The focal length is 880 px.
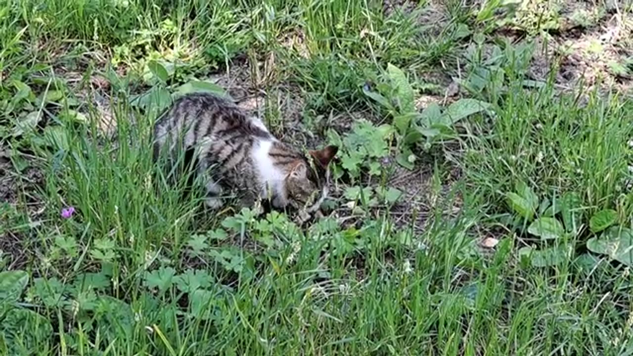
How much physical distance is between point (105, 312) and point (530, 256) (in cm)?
130

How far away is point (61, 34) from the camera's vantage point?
381cm

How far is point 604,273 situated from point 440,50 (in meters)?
1.44

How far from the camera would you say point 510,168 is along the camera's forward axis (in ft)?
10.4

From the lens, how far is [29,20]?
3.75 metres

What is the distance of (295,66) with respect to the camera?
3.74 m

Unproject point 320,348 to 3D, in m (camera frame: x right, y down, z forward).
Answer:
(0.01, 0.47, 2.42)

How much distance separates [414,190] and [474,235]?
382 millimetres

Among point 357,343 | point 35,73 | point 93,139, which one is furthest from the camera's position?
point 35,73

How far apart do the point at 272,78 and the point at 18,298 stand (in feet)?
5.25

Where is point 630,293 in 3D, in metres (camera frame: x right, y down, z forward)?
(0.96, 0.36, 2.71)

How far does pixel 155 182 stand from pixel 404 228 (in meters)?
0.85

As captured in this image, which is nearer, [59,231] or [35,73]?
[59,231]

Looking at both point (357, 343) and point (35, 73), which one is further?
point (35, 73)

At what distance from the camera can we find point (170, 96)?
3529 mm

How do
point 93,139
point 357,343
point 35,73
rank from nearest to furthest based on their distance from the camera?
point 357,343 < point 93,139 < point 35,73

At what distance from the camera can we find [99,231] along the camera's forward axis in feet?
9.10

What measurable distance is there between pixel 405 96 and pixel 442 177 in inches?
16.2

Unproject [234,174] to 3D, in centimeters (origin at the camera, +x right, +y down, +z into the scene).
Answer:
(-29, -1, 317)

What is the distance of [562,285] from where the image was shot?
8.63 feet

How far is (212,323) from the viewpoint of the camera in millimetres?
2475

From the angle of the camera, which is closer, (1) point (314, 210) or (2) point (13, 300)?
(2) point (13, 300)

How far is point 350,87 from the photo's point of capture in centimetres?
367
